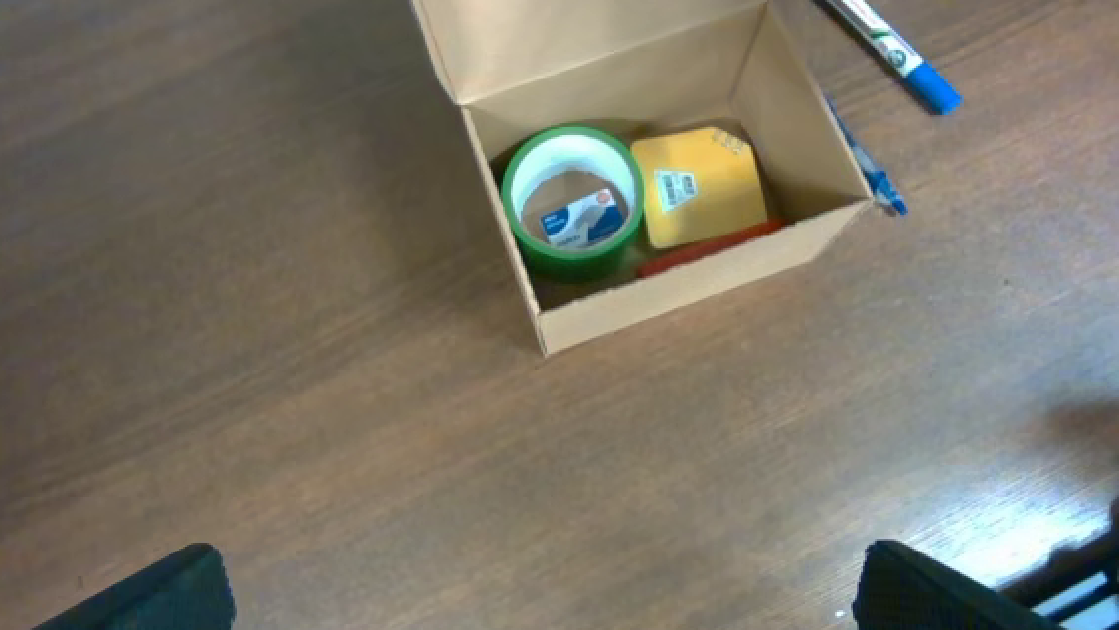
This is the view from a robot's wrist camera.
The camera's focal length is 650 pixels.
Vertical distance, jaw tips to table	32.4 cm
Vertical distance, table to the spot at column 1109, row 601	1.7 cm
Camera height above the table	42.4 cm
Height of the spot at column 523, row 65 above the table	10.4 cm
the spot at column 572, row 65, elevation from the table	10.1 cm
